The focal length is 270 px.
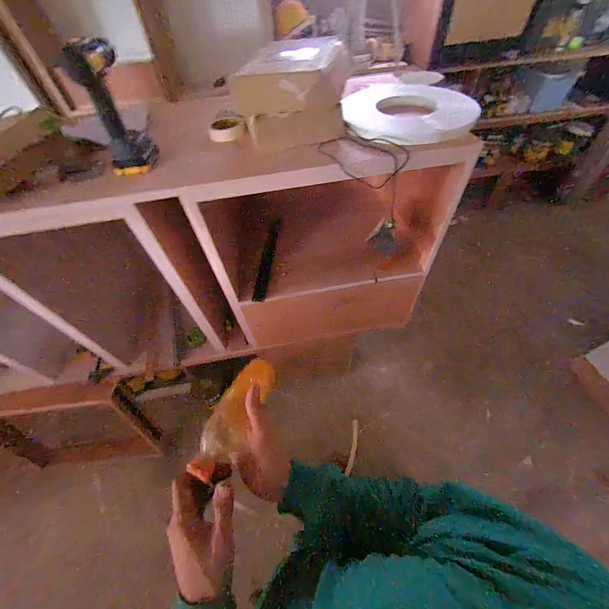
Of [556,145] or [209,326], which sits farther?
[556,145]

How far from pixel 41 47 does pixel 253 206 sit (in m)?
1.677

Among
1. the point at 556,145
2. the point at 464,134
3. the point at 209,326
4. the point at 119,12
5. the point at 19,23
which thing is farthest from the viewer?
the point at 556,145

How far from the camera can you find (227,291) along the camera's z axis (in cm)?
83.4

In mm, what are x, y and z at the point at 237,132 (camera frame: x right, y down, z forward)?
(-172, -443, 694)

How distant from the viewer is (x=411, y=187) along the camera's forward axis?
28.94 inches

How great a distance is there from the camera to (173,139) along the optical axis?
1.021m

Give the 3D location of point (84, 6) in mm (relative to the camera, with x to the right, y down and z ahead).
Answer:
(-1167, -1583, 1430)

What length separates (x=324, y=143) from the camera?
63.6 centimetres

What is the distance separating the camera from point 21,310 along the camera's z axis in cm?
79.6

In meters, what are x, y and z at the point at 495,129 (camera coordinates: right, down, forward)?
(1.324, -1.217, 1.869)

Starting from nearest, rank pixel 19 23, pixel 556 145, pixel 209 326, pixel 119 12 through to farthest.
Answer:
1. pixel 209 326
2. pixel 19 23
3. pixel 119 12
4. pixel 556 145

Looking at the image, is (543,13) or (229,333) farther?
(543,13)

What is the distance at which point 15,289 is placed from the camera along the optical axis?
2.314 feet

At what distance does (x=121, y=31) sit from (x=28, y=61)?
565 mm

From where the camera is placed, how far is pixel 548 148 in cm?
185.7

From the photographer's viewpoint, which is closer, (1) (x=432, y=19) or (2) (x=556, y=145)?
(1) (x=432, y=19)

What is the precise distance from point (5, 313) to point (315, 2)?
79.71 inches

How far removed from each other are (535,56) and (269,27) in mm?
1513

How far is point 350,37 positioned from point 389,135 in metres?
1.430

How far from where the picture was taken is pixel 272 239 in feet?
2.548

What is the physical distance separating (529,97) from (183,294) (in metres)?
2.342

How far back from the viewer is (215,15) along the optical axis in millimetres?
1333
